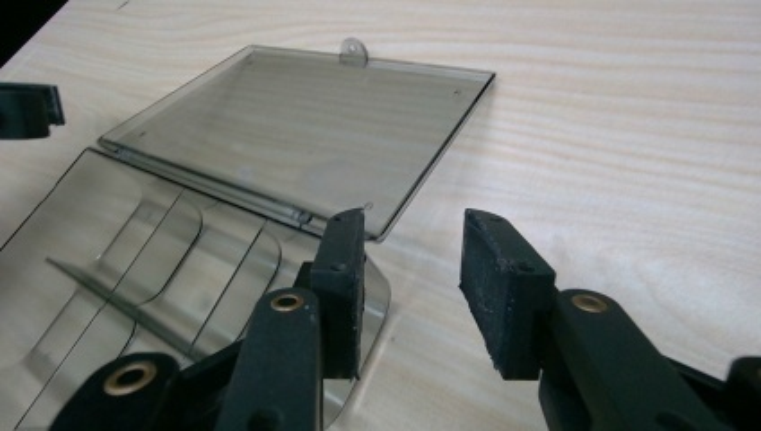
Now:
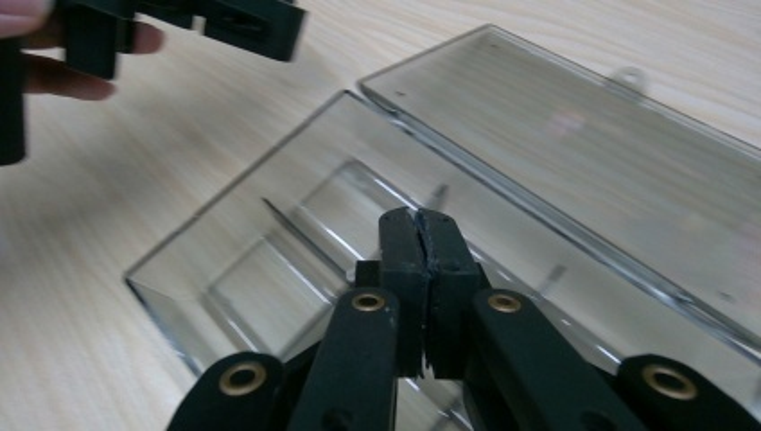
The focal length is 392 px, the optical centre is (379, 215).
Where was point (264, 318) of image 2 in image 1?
[75, 360]
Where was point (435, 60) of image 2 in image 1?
[209, 92]
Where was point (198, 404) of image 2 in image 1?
on the gripper
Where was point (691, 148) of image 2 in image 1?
[407, 87]
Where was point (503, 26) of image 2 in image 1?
[263, 42]
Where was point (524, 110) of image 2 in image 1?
[277, 107]
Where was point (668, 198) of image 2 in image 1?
[388, 137]
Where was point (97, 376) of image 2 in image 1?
out of view
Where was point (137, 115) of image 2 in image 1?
out of view
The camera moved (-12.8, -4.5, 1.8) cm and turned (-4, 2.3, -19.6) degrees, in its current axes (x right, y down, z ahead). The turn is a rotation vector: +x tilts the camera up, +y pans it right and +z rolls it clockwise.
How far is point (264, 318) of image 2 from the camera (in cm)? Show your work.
Same point in image 1: (75, 360)
Lens distortion: small
Without the rotation = (75, 360) rotated by (4, -2.3, 19.6) degrees = (26, 220)
Shift in x = 26 - 264 = -238 px
Pixels from centre = 26 - 379 = -353 px
Depth = (focal length × move right - pixels from centre × move ahead) / shift = (392 × (-12.8) - (-353) × 1.8) / (-238) = (-5017.6 - (-635.4)) / (-238) = -4382.2 / (-238) = 18.4 cm
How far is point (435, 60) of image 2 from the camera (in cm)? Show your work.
Same point in image 1: (209, 92)
Lens distortion: small
Without the rotation = (209, 92) rotated by (4, -2.3, 19.6) degrees = (244, 4)
Shift in x = 244 - 435 = -191 px
Pixels from centre = 244 - 379 = -135 px
Depth = (focal length × move right - pixels from centre × move ahead) / shift = (392 × (-12.8) - (-135) × 1.8) / (-191) = (-5017.6 - (-243)) / (-191) = -4774.6 / (-191) = 25.0 cm
